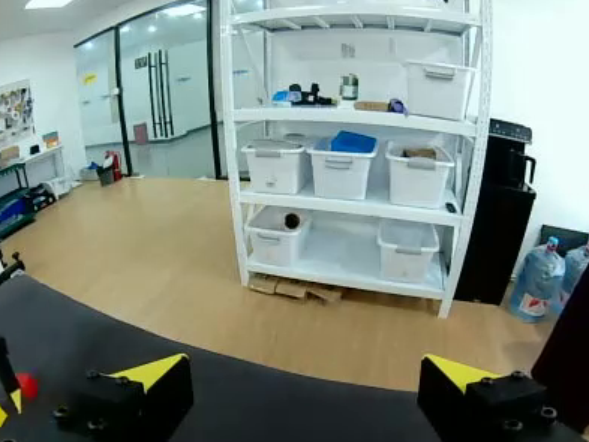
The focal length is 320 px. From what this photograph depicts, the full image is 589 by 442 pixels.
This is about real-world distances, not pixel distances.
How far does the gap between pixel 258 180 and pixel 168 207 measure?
1784 mm

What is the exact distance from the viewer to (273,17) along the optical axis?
118.9 cm

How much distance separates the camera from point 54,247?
91.19 inches

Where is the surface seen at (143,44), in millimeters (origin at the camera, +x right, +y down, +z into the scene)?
(-1899, -2229, 3173)

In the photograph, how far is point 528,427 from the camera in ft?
0.157

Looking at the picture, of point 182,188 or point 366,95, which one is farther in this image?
point 182,188

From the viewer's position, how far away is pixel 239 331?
1.472 meters

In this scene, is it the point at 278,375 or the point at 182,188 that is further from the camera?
the point at 182,188

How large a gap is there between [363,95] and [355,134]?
26.0 centimetres

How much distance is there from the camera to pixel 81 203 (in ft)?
10.861

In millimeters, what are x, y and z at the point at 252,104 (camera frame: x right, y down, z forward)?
(-409, -1122, 2878)

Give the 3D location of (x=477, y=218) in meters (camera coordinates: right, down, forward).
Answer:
(0.892, -0.030, 1.373)

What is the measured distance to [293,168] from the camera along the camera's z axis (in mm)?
1436

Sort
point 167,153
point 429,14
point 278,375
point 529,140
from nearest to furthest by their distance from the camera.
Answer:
point 278,375 < point 429,14 < point 529,140 < point 167,153

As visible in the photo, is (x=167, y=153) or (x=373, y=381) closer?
(x=373, y=381)

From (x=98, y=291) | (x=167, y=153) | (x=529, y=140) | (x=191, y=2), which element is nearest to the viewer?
(x=529, y=140)

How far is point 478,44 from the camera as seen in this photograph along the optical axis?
1052 millimetres

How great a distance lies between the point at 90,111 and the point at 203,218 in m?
2.979

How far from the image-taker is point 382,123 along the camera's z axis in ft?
4.030

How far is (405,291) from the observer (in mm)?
1494

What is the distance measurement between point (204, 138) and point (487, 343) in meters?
3.454

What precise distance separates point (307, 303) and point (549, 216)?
5.254 feet

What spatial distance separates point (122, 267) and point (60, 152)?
2958 millimetres
